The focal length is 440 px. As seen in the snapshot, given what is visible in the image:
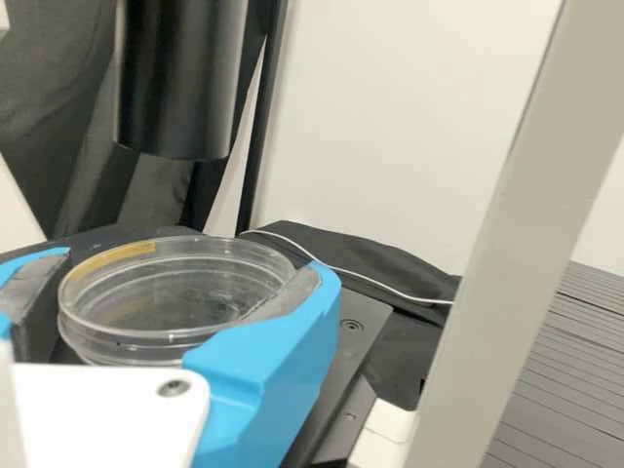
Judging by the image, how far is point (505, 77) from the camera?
0.82m

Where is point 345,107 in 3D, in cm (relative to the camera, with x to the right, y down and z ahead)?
(7.4, -27.4, 95.8)

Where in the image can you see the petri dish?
[196,293]

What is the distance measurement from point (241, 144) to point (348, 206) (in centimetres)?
30.9

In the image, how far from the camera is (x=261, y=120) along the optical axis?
1.03 metres

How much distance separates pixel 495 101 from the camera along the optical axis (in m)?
0.84

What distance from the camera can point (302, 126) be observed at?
1.01m

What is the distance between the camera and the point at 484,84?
0.84m

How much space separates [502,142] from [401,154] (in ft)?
0.64

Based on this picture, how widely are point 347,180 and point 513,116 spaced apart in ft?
1.17

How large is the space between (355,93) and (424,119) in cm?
15.9

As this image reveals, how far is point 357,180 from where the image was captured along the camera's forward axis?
99.3 centimetres

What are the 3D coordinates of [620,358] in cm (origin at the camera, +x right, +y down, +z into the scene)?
(22.7, 9.2, 32.4)

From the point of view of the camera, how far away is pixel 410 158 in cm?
92.8

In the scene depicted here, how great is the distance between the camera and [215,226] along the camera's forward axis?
1.19 m
